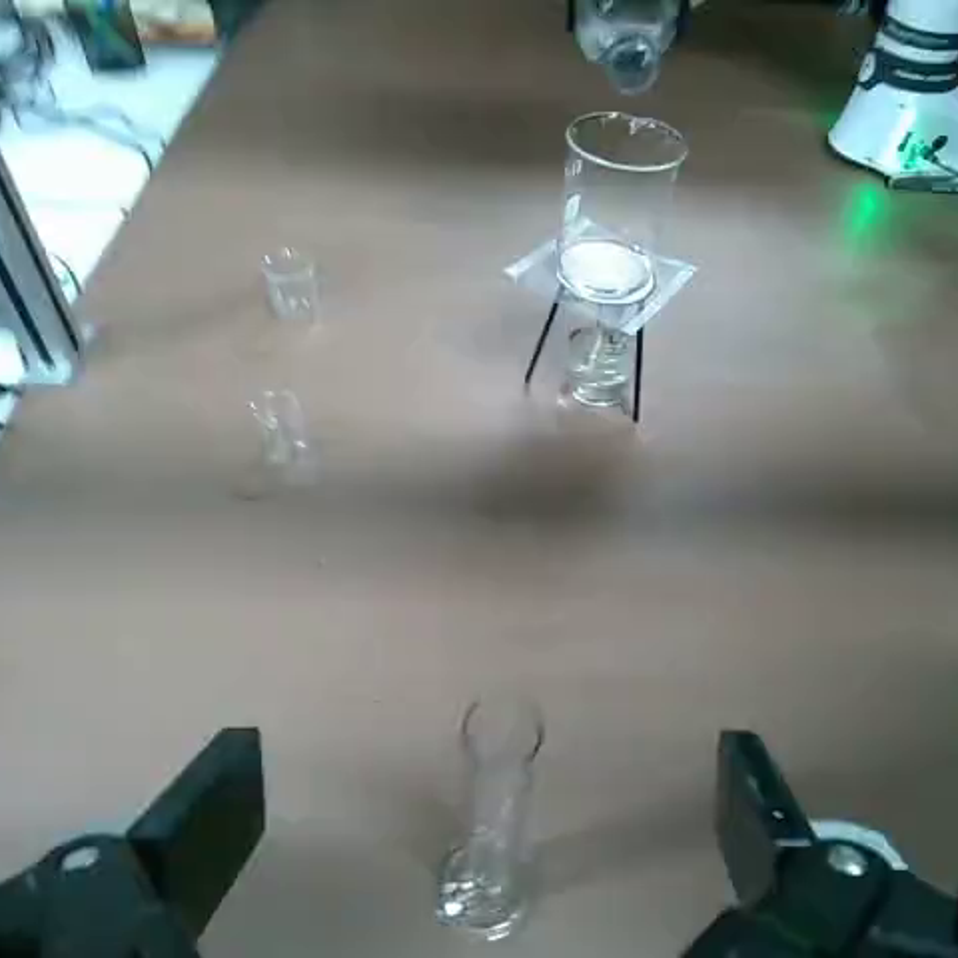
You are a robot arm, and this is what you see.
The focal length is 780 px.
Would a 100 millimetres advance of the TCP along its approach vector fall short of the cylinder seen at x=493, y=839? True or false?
True.
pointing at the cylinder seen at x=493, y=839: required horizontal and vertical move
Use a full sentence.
Lining the jaws up with the cylinder seen at x=493, y=839 requires a translation of 23 millimetres to the left and 203 millimetres down.
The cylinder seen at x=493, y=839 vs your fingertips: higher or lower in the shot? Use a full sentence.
The cylinder seen at x=493, y=839 is lower in the shot.
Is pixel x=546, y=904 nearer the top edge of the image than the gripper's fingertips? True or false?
False.
